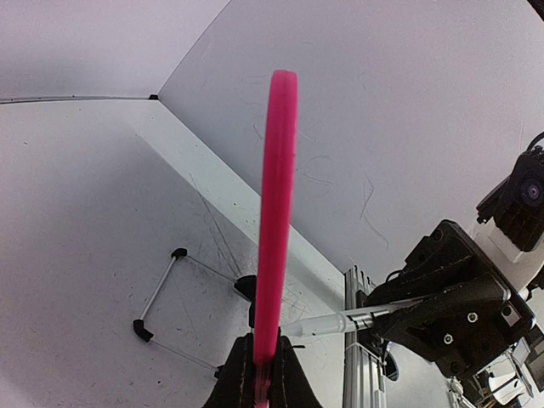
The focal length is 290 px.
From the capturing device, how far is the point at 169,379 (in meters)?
0.239

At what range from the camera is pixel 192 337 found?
11.76 inches

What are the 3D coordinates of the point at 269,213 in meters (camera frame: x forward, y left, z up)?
(0.061, -0.001, -0.003)

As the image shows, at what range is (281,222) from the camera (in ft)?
0.202

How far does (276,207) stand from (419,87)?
2.342 feet

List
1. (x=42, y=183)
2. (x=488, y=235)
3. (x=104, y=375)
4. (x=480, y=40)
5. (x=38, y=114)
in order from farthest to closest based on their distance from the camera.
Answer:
1. (x=480, y=40)
2. (x=38, y=114)
3. (x=42, y=183)
4. (x=104, y=375)
5. (x=488, y=235)

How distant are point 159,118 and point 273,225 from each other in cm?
68.1

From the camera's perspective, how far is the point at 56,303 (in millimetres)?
211

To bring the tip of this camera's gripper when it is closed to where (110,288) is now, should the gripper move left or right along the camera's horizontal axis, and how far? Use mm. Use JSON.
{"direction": "left", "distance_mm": 165}

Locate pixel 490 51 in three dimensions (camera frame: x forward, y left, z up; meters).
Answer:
(0.519, -0.582, 0.378)

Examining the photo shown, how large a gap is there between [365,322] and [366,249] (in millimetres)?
669

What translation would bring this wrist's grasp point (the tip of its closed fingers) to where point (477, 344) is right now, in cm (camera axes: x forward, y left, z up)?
(3.8, -13.3, -4.0)

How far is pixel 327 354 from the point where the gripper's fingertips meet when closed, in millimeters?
421

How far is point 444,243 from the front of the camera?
0.158 meters

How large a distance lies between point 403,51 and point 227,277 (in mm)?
642

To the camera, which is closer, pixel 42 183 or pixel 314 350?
pixel 42 183

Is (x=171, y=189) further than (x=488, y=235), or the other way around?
(x=171, y=189)

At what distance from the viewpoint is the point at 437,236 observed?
17.5cm

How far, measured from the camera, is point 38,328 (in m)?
0.181

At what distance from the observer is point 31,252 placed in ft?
0.730

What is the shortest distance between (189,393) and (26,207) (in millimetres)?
268

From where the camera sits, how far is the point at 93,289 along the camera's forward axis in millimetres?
254

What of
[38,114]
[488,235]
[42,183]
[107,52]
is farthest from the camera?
[107,52]

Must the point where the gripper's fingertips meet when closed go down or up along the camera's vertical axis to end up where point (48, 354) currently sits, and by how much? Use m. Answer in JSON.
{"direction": "down", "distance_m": 0.079}

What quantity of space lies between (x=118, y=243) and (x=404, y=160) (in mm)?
643

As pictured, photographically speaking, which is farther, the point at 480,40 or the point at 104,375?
the point at 480,40

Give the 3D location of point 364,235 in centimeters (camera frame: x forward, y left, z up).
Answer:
(73.3, -26.4, -9.9)
